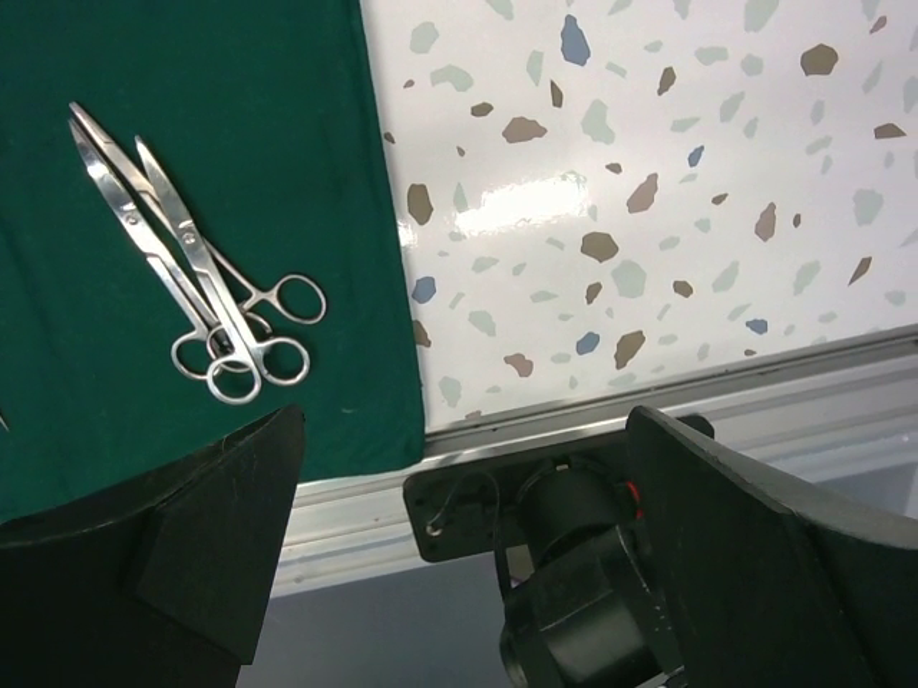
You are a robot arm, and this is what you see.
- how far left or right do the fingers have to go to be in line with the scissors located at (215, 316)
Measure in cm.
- Left 13 centimeters.
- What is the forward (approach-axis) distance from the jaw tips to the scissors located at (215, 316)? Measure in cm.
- ~12 centimeters.
